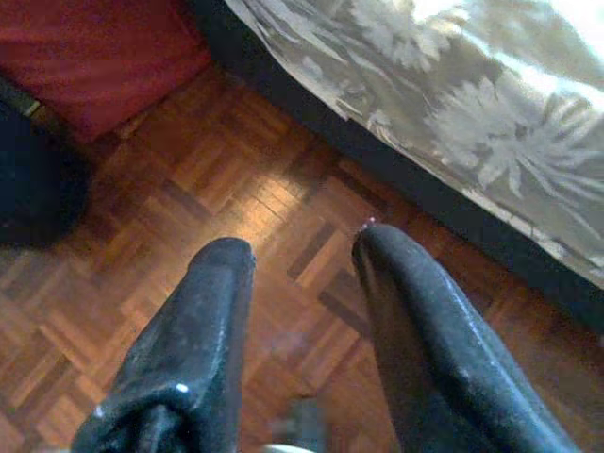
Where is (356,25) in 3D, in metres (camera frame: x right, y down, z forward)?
(0.060, -0.212, 0.406)

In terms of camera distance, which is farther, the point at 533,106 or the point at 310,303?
the point at 310,303

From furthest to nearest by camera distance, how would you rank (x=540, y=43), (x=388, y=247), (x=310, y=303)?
(x=310, y=303) > (x=540, y=43) > (x=388, y=247)

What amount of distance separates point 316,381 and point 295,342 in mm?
78

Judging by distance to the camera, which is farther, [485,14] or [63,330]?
[63,330]

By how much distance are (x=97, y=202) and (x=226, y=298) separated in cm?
84.2

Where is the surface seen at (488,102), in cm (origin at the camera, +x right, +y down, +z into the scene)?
(19.0, -12.3, 38.1)

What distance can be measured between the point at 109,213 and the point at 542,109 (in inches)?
30.23

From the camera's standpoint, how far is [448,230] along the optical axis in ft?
2.310

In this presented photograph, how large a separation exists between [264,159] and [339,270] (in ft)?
0.865

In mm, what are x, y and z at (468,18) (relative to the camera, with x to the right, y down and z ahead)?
(150, -183, 336)

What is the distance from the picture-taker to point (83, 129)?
0.808 meters

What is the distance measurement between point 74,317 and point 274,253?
418 mm

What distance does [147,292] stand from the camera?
752mm

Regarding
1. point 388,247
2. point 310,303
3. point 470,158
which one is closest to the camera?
point 388,247

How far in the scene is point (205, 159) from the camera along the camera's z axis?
0.778 metres

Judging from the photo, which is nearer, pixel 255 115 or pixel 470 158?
pixel 470 158

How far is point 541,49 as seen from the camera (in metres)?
0.327

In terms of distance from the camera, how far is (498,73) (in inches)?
13.72

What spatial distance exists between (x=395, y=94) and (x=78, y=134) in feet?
2.272

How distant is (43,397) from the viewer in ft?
2.373

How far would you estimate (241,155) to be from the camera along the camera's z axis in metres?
0.769

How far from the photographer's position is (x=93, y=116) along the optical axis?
2.630ft
